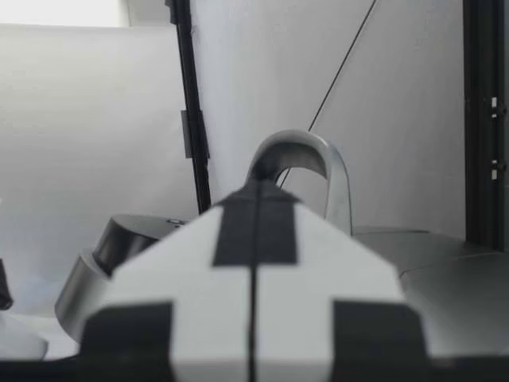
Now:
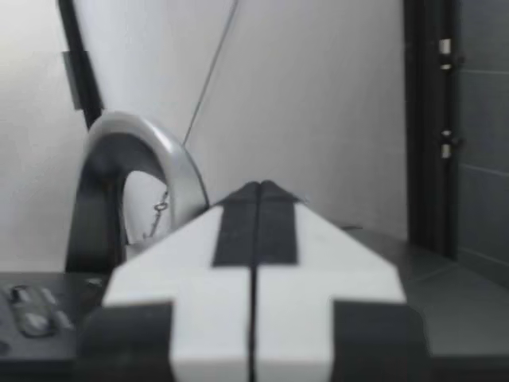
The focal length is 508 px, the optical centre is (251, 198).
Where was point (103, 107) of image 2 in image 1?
[209, 157]
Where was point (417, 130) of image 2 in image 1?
[474, 160]
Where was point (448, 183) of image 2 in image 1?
[496, 198]
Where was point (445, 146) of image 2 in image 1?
[494, 171]
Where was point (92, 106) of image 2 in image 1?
[201, 156]
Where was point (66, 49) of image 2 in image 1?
[184, 108]
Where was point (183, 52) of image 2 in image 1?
[288, 110]
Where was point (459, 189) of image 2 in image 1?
[505, 203]
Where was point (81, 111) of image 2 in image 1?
[191, 159]
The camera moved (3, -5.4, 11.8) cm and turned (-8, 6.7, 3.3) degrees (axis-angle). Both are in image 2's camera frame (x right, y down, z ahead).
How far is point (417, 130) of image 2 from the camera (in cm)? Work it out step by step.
In image 1: (474, 160)
Lens distortion: small
Corrected for the turn = (474, 160) rotated by (8, -6.7, -3.3) degrees = (406, 80)
Shift in y = 80 − 130 = -50 px
Pixels from centre = 80 − 198 = -118 px
Depth = (focal length × move down − pixels from centre × move ahead) ÷ shift = (508 × (-5.4) − (-118) × 11.8) ÷ (-50) = (-2743.2 − (-1392.4)) ÷ (-50) = -1350.8 ÷ (-50) = 27.0 cm
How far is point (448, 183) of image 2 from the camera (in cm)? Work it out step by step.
In image 1: (496, 198)
Lens distortion: small
Corrected for the turn = (496, 198) rotated by (8, -6.7, -3.3) degrees = (426, 116)
Shift in y = 116 − 183 = -67 px
Pixels from centre = 116 − 198 = -82 px
Depth = (focal length × move down − pixels from centre × move ahead) ÷ shift = (508 × (-5.4) − (-82) × 11.8) ÷ (-67) = (-2743.2 − (-967.6)) ÷ (-67) = -1775.6 ÷ (-67) = 26.5 cm
